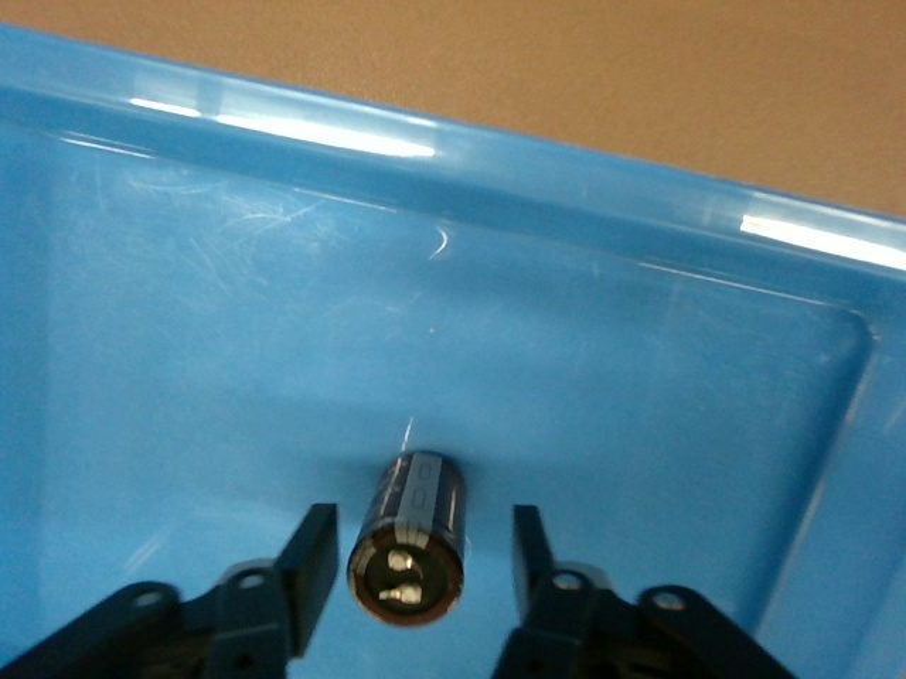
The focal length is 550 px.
Let's figure out how wide the capacitor near (411, 531) is. No need to be exact.
3 cm.
For the log: distance between the capacitor near (411, 531) and the blue tray near (680, 270)? No need to be exact.
11 cm.
Along its longest axis, how long is the capacitor near (411, 531)? No need to be exact.
5 cm.
What is the distance between the camera and the capacitor near (411, 531)? No need to be exact.
14 cm.
